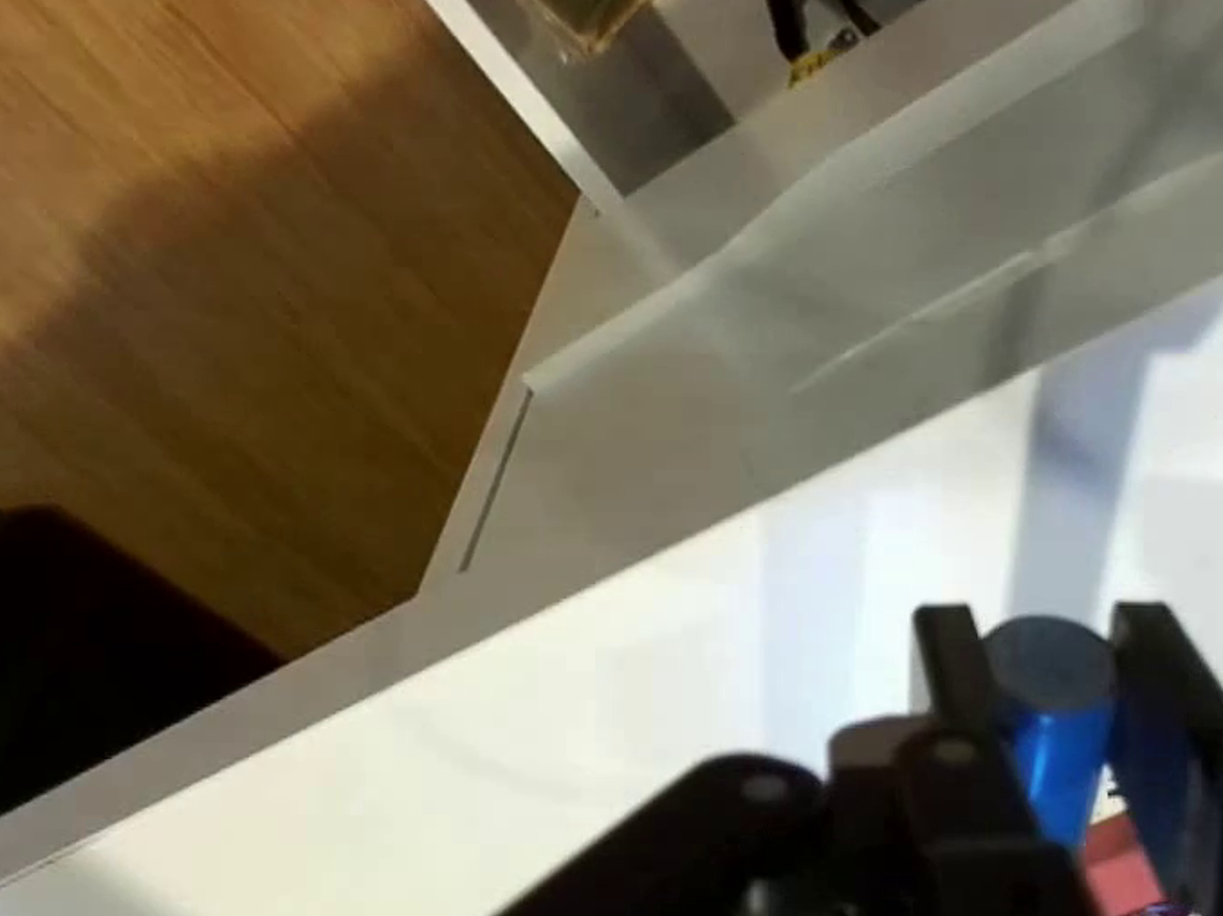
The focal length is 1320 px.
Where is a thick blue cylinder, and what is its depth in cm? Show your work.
Position in the image: (1050, 655)
Opposite edges: (1040, 616), (1089, 818)
Span in pixels = √((1089 − 1040)² + (818 − 616)²) = 208 px
Real span ≈ 2.6 cm
Depth = focal length × real span ÷ span in pixels = 1320 × 2.6 ÷ 208 = 16.5 cm
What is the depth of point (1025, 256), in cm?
26.2
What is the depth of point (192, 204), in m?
1.036
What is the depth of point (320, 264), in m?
1.063
